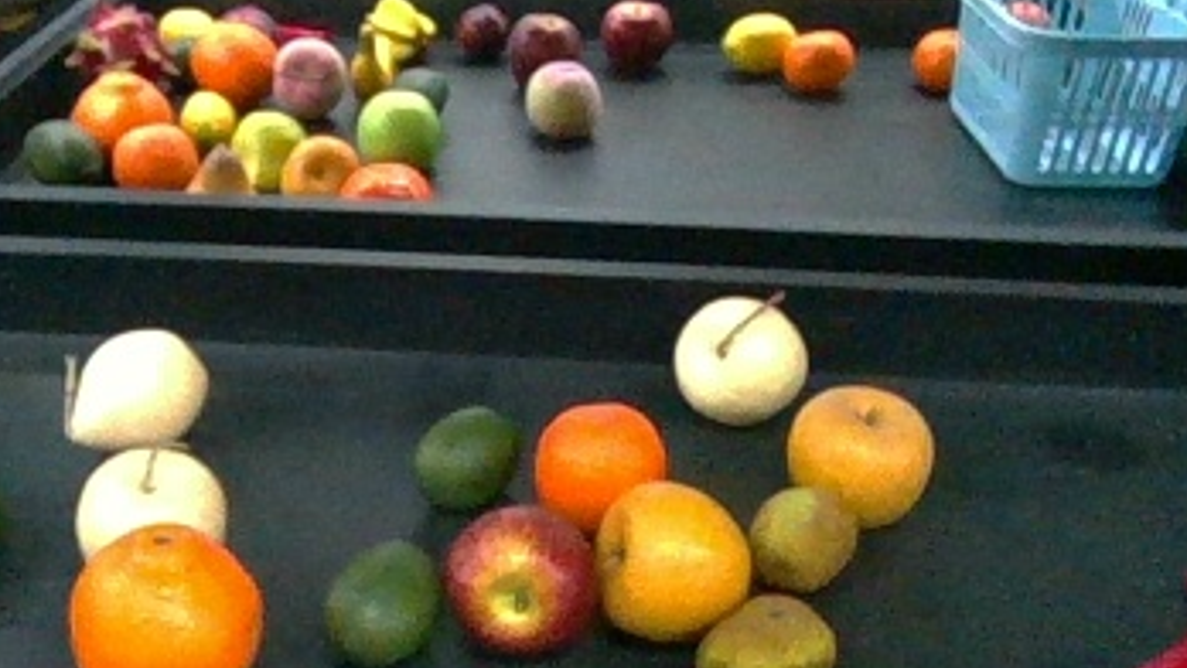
Q1. Would nudging the large orange fruit @ (162, 608) rightward in the camera's view give it more room from the red apple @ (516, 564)?
A1. No

Q2. To tow the large orange fruit @ (162, 608) over to the red apple, which way should the robot drag it, left or right?
A2. Right

Q3. Pulling the blue basket @ (1079, 97) toward the side edge of the photo it's farthest from: right or left?
A3. Left

Q4. Suppose the picture is shown in a mirror. Does the blue basket @ (1079, 97) then appear on the left?
A4. Yes

